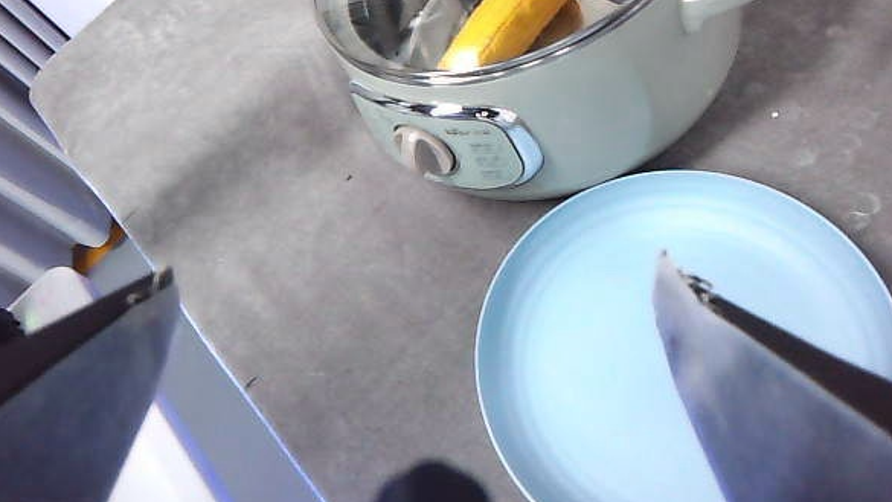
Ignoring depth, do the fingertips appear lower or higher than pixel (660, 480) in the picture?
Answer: higher
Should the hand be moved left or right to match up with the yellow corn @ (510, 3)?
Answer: right
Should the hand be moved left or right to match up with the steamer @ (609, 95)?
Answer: right
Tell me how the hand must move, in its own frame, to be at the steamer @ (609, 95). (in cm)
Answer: right 9.5 centimetres, down 2.7 centimetres, forward 22.1 centimetres
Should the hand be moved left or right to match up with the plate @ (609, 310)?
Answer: right
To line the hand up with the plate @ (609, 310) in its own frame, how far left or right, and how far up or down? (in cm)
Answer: right 10.3 centimetres, down 14.5 centimetres
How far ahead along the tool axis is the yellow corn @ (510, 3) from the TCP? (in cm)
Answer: around 32.2 centimetres
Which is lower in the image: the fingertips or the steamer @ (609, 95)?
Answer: the fingertips
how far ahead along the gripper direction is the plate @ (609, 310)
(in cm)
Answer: around 20.5 centimetres
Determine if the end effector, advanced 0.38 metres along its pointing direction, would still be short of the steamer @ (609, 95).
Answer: no
